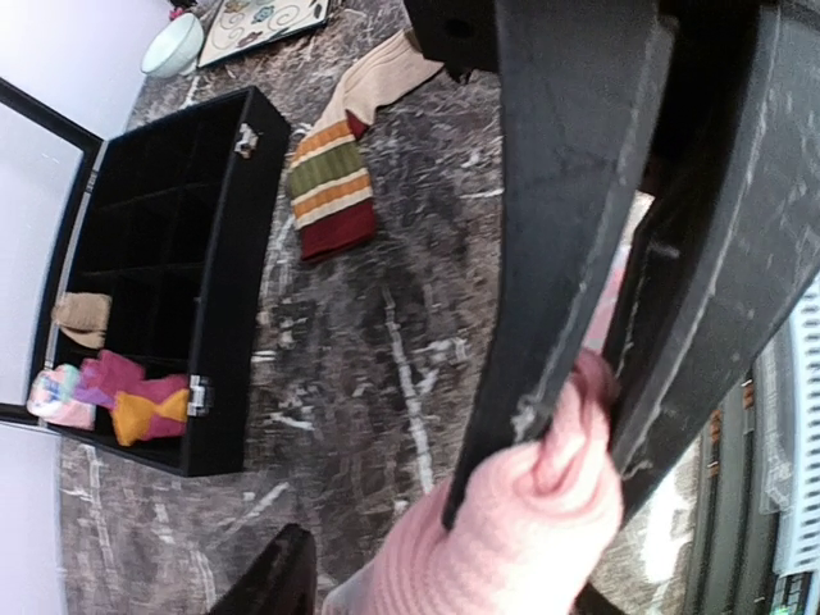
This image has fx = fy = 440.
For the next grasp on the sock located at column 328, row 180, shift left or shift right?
Left.
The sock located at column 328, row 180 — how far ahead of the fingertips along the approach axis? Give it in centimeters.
Approx. 34.0 centimeters.
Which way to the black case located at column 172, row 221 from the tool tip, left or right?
Left.
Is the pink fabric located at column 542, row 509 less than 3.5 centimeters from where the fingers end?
No.
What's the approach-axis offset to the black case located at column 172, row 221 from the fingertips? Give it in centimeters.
Approx. 31.8 centimeters.
